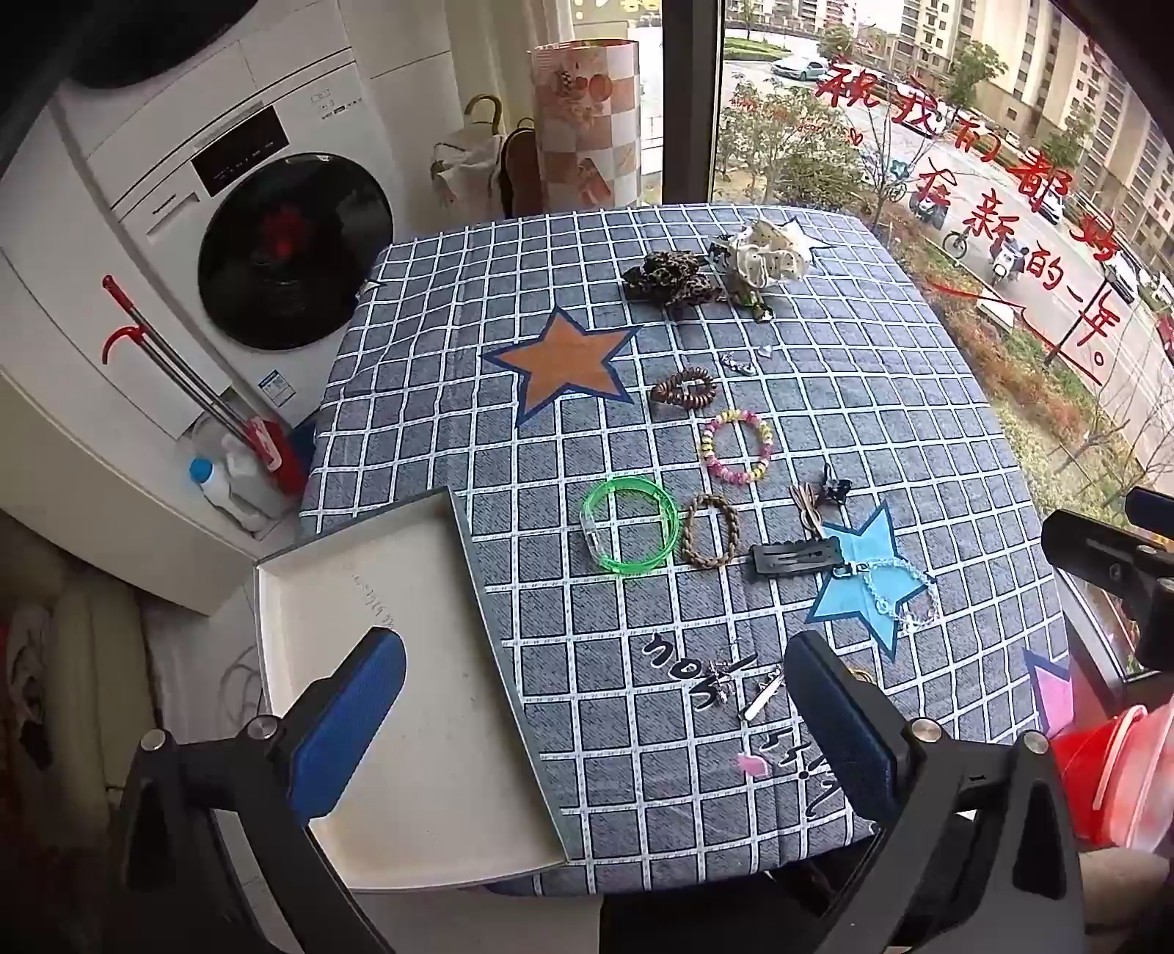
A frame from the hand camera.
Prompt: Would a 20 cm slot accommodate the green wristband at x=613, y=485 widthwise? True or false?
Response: True.

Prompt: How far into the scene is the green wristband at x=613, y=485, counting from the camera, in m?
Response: 0.369 m.

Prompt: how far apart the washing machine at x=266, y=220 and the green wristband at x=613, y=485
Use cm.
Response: 96.6 cm.

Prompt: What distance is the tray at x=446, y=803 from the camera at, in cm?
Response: 26.7 cm.

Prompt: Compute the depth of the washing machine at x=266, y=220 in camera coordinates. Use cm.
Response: 64.0 cm.

